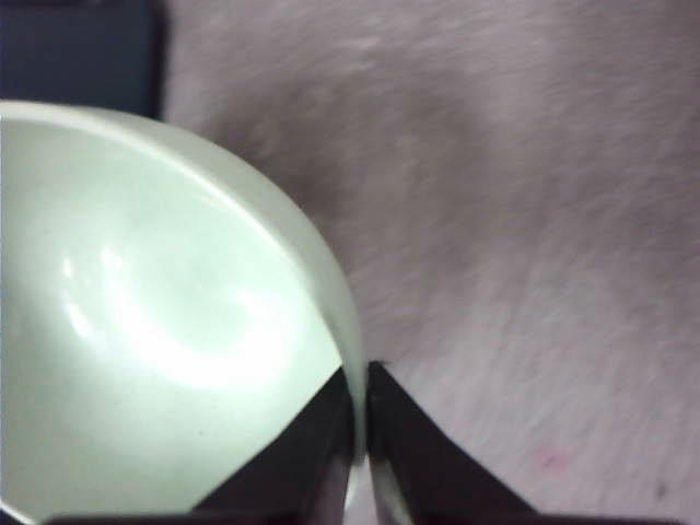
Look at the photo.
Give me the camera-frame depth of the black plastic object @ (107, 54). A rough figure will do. Approx. 225 mm.
